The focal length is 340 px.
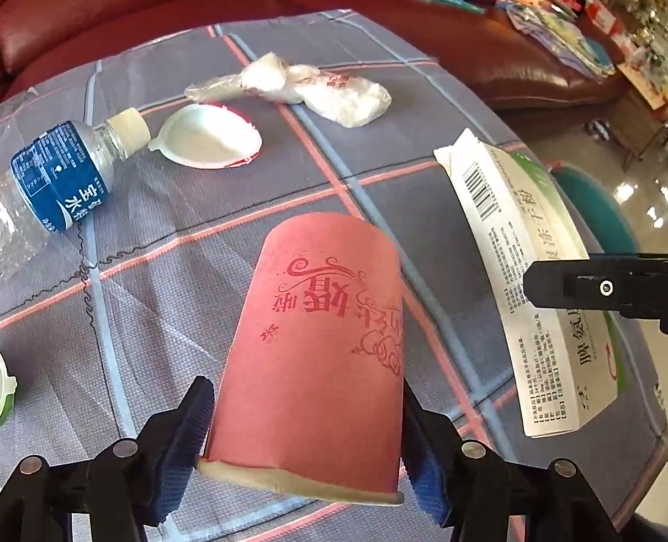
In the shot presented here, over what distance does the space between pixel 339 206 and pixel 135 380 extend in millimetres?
154

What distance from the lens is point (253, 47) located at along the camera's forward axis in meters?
0.309

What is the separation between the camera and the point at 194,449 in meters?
0.080

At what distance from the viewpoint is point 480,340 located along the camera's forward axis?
0.180m

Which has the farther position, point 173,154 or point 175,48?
point 175,48

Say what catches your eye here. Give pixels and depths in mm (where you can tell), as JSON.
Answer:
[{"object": "water bottle", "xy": [25, 206]}, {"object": "pink paper cup", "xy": [324, 349], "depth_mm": 80}]

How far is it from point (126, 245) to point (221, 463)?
0.505ft

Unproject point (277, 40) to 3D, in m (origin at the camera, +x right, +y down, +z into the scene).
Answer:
(-0.055, -0.268, 0.322)

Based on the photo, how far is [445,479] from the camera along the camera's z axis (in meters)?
0.065

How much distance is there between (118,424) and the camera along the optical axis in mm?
127

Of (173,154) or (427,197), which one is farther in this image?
(427,197)

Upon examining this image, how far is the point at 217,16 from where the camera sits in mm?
503

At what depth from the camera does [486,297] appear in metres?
0.195

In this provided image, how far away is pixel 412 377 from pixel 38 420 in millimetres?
205

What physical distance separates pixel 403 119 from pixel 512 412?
23.6 cm

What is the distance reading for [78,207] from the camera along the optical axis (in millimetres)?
156

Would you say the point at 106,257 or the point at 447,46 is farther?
the point at 447,46

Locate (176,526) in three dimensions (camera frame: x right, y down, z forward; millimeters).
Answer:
(-70, 118, 111)
